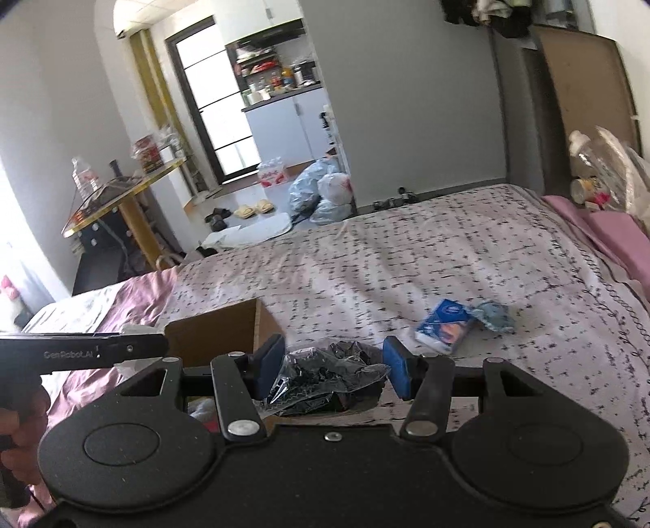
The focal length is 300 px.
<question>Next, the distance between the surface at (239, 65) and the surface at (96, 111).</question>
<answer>1.699 metres</answer>
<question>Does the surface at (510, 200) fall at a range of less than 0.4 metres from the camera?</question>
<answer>No</answer>
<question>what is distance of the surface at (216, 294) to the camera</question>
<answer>0.617 metres</answer>
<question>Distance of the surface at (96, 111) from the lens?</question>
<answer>1.204 metres</answer>
